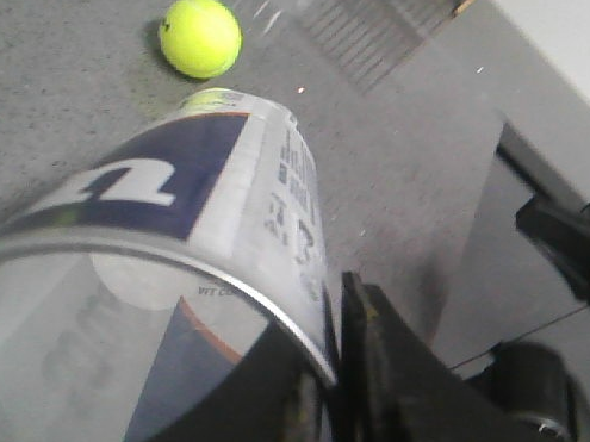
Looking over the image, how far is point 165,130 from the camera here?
0.143 metres

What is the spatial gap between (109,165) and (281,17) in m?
0.552

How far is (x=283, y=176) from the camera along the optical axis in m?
0.138

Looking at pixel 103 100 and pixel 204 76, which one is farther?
pixel 204 76

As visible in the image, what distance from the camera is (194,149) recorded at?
130mm

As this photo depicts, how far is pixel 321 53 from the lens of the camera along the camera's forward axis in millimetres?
645

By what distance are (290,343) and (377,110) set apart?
0.592 metres

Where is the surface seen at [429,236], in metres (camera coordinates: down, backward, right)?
(0.016, -0.593, 0.138)

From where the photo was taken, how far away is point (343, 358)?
0.106 meters

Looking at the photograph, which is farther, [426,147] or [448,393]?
[426,147]

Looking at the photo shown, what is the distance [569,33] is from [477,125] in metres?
0.597

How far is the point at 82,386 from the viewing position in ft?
0.480

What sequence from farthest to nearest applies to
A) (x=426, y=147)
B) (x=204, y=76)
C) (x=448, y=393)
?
1. (x=426, y=147)
2. (x=204, y=76)
3. (x=448, y=393)

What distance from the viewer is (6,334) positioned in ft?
0.435

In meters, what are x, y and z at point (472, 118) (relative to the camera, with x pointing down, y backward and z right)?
(-0.148, -0.829, 0.257)

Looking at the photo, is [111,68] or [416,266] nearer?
[111,68]

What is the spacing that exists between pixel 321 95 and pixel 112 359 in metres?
0.480

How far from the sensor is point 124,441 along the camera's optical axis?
144mm

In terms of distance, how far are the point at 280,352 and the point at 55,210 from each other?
43 millimetres

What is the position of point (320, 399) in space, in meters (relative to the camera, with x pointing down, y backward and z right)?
(0.027, -0.090, 0.004)

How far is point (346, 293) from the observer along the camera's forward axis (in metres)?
0.115

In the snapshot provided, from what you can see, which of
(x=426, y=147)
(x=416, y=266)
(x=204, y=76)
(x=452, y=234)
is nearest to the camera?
(x=204, y=76)

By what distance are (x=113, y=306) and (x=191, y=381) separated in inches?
1.15
